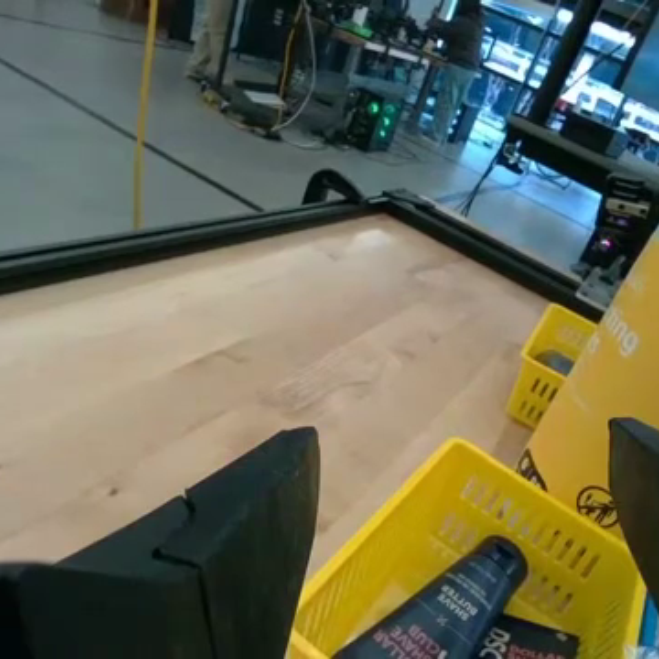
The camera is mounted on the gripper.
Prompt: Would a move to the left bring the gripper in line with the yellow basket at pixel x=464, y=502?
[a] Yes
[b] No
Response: b

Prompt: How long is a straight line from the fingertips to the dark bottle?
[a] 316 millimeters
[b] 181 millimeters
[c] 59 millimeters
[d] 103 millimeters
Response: b

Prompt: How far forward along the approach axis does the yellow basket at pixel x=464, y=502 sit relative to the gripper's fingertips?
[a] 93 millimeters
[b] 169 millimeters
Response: b

